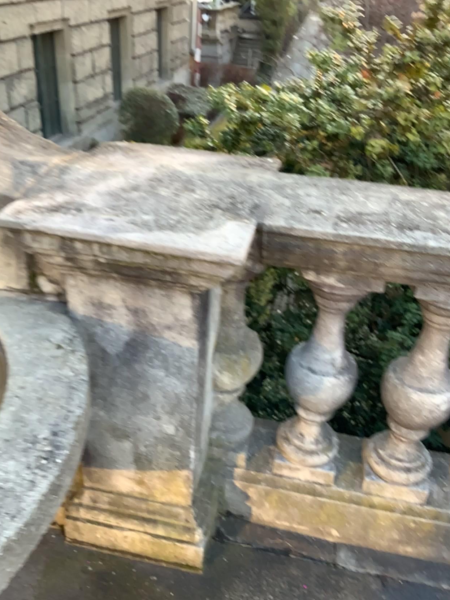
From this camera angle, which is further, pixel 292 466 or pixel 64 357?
pixel 292 466

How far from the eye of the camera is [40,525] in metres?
0.91

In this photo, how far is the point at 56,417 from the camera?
3.46 feet

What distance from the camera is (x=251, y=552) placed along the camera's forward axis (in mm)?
1761

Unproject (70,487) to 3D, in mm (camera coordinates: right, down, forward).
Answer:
(-456, 553, 1691)

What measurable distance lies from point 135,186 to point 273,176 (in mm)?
391

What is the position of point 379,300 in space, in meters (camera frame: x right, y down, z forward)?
(0.68, 0.00, 2.59)

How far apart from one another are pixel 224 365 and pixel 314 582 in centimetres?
70

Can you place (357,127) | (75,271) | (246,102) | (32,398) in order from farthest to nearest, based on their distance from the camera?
(246,102)
(357,127)
(75,271)
(32,398)

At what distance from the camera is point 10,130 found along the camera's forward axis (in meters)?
1.58

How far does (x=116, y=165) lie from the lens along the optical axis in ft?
4.90

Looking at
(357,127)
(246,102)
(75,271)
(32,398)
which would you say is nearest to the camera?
(32,398)

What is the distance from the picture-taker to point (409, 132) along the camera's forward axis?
2023 millimetres

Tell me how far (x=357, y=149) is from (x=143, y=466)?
1.42m

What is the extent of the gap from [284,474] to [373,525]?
31 cm

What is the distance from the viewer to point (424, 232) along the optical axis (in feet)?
4.07

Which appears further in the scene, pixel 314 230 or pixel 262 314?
pixel 262 314

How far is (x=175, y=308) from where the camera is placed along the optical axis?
1327 millimetres

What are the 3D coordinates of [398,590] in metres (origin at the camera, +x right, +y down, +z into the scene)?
(0.50, 0.85, 1.69)

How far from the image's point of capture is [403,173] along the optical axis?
86.8 inches

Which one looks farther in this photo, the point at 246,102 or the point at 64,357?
the point at 246,102

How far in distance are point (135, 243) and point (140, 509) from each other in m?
0.89

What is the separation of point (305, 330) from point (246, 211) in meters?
1.25
